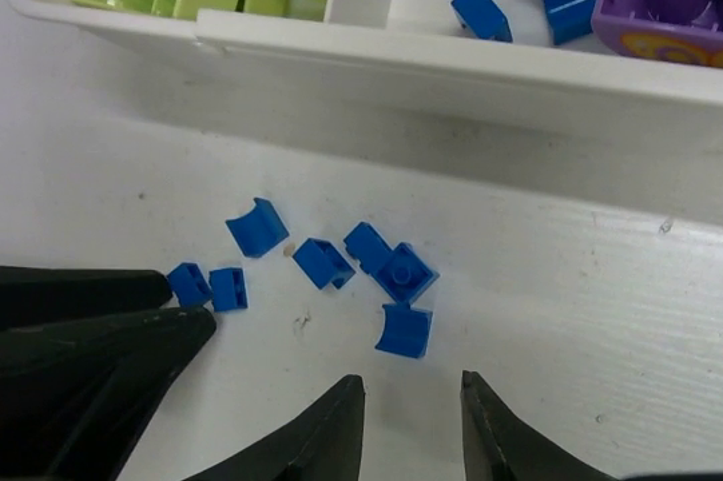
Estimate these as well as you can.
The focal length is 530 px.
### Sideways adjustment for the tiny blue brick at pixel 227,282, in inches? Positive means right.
-2.8

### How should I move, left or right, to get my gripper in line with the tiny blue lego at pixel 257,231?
left

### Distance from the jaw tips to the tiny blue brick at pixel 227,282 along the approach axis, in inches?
2.2

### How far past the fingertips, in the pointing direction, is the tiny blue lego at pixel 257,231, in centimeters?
6.7

